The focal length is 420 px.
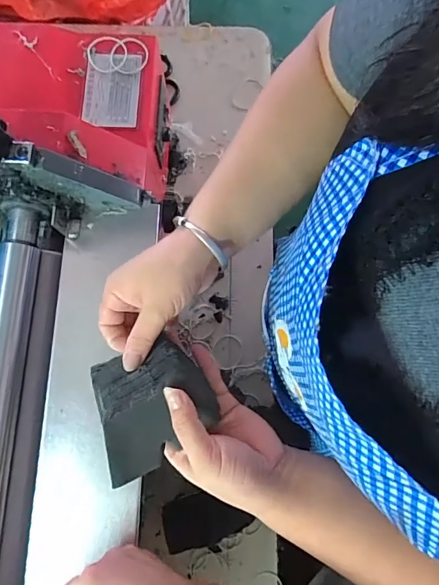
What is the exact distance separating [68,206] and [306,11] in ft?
4.854

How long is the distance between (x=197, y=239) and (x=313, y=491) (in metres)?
0.212

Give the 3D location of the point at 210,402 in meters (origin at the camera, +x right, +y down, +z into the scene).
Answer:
(-0.007, 0.089, 0.340)

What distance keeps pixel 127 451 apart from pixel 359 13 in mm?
333

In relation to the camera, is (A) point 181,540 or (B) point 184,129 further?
(B) point 184,129

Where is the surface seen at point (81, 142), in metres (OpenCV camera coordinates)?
(-0.137, -0.149, 0.414)

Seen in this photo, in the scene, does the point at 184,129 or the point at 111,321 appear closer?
the point at 111,321

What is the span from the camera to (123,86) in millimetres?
482

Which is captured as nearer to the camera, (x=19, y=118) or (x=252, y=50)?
(x=19, y=118)

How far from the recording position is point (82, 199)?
437 millimetres

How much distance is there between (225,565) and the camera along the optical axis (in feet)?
1.798

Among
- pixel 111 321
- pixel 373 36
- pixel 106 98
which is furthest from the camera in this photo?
pixel 106 98

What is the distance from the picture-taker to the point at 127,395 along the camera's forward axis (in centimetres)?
31.1

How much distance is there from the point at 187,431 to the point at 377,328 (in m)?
0.150

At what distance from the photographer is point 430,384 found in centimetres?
21.1

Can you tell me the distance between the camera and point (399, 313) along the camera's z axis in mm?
220

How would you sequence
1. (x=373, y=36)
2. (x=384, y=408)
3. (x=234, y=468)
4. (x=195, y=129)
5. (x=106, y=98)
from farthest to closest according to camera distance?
(x=195, y=129) → (x=106, y=98) → (x=234, y=468) → (x=373, y=36) → (x=384, y=408)

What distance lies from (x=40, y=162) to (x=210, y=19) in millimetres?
1473

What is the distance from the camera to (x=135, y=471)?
307 mm

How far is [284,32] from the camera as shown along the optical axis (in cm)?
153.0

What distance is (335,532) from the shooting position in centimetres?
30.5

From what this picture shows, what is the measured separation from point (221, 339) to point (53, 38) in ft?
1.428

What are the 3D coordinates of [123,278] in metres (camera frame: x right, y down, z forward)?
(-0.075, -0.011, 0.327)
